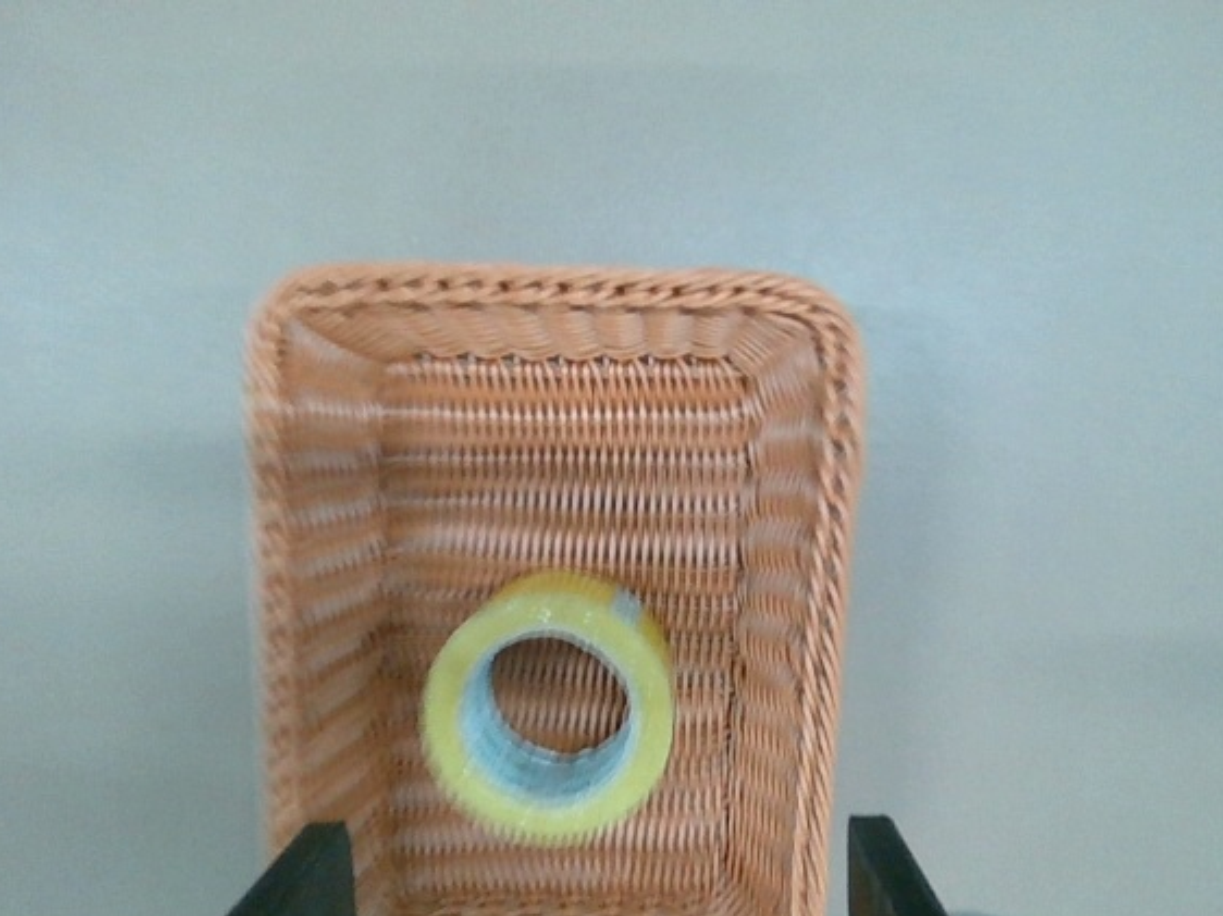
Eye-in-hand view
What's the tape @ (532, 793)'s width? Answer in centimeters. It's about 11 centimeters across.
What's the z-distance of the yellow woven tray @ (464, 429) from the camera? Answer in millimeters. 387 millimeters or so.
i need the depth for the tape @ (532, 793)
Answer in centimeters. Looks like 38 centimeters.
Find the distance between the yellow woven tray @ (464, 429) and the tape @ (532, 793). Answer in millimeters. It comes to 169 millimeters.
